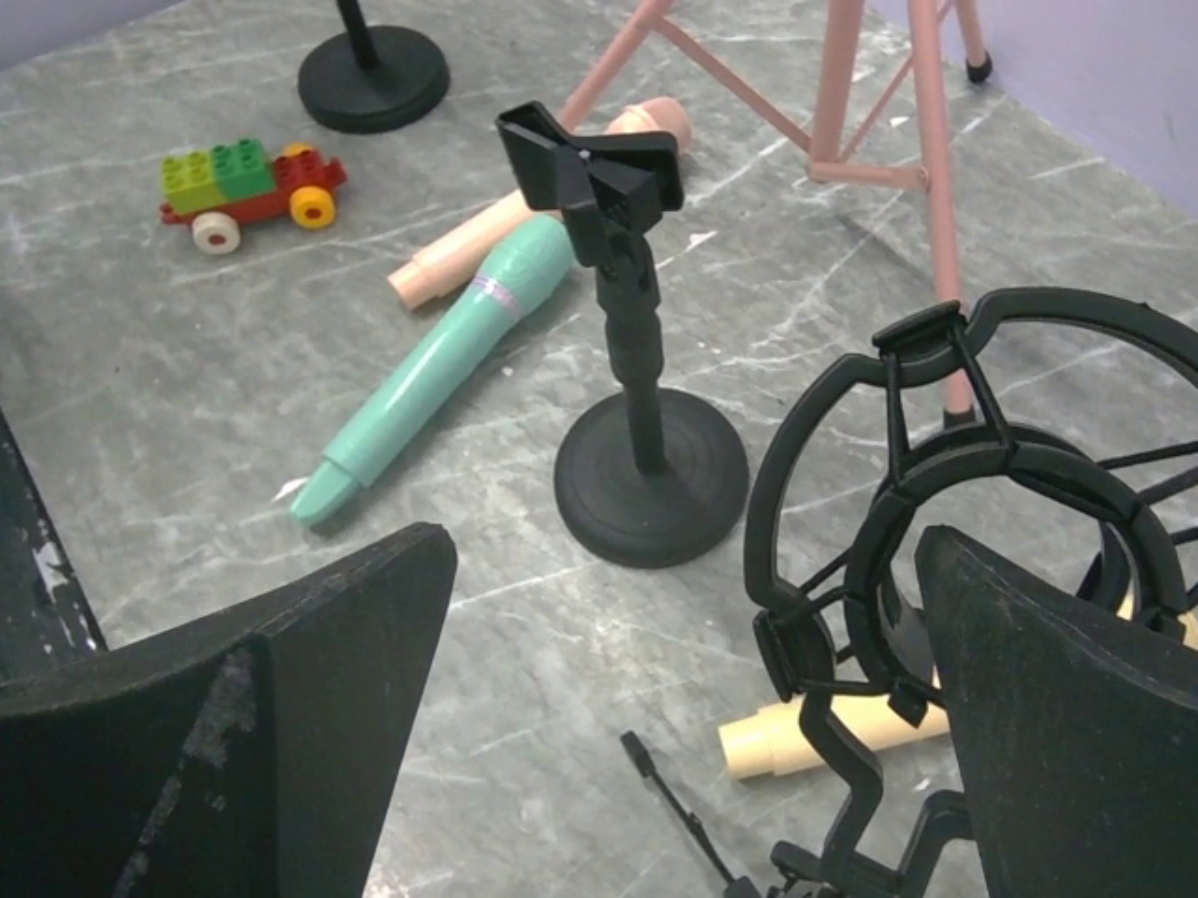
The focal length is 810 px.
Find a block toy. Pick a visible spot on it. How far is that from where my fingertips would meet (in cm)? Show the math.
Where the fingertips would meet: at (677, 547), depth ≈ 14.9 cm
Block toy: at (229, 188), depth ≈ 52.8 cm
Ahead = object depth − fingertip depth = 52.8 − 14.9 = 37.9 cm
Right of the fingertips ≈ -30.9 cm
Down from the fingertips ≈ -18.7 cm
Straight-line distance = √(ahead² + right² + down²) = √(37.9² + (-30.9)² + (-18.7)²) = 52.4 cm
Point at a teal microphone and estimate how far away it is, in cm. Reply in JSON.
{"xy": [526, 266], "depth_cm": 49.7}
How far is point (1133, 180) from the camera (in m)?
0.591
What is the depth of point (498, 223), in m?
0.526
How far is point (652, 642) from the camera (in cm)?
41.9
